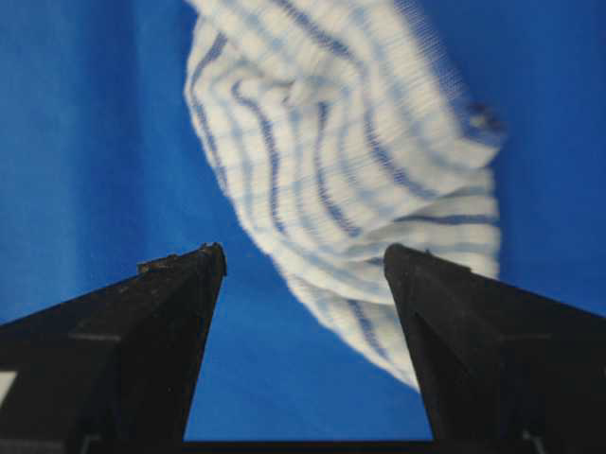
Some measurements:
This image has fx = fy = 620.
distance camera the towel at (x=340, y=143)
22.1 centimeters
distance camera the spot at (x=218, y=157)
23.9 centimeters
distance camera the spot at (x=214, y=365)
25.4 centimeters
distance camera the spot at (x=258, y=74)
24.3 centimeters
distance camera the spot at (x=37, y=390)
7.8 centimeters
distance camera the spot at (x=98, y=329)
9.2 centimeters
From this vantage point, how far off is the spot at (x=423, y=239)?
24.1 centimeters
Find the depth of the spot at (x=520, y=374).
8.3 centimeters
